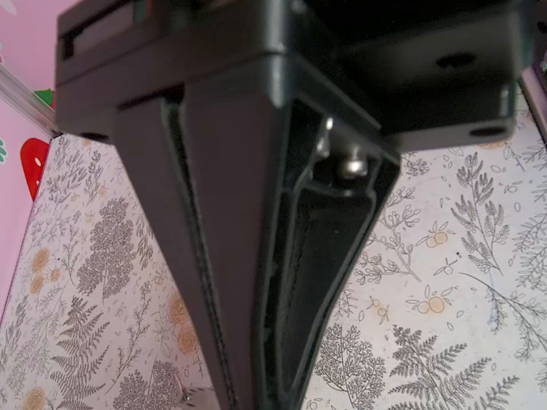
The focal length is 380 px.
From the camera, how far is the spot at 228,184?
7.1 cm
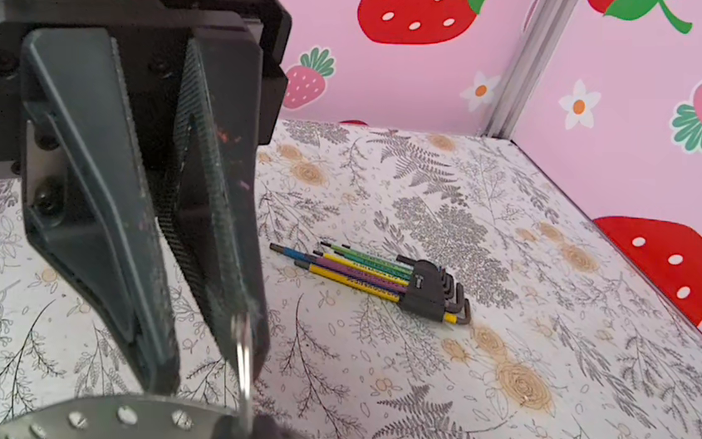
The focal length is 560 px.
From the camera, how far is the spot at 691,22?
67.6 cm
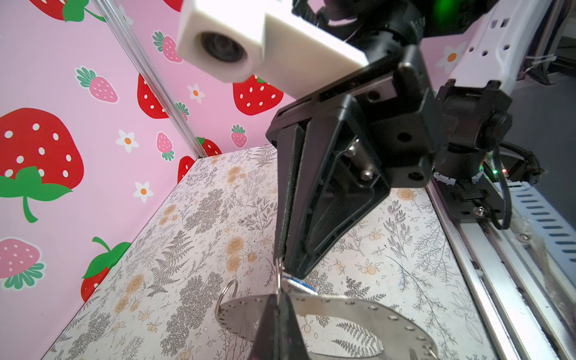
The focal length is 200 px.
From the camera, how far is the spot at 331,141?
9.9 cm
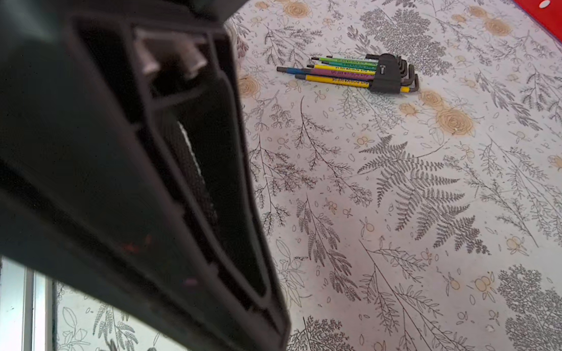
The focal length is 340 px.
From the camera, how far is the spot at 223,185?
8.9 cm
